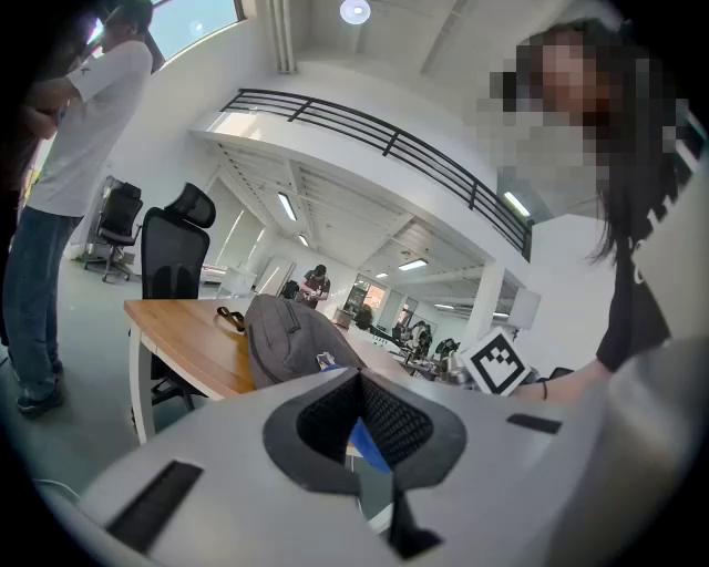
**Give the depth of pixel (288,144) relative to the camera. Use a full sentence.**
The depth of pixel (288,144) is 1.71m.

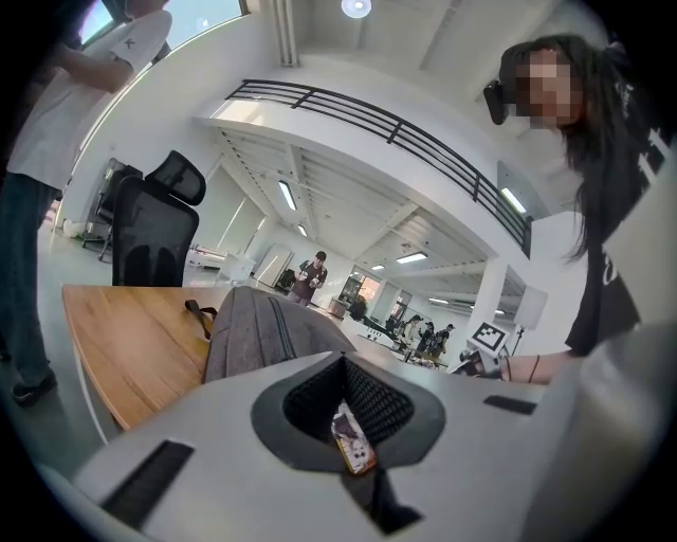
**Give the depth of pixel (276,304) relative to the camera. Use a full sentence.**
The depth of pixel (276,304) is 0.29m.

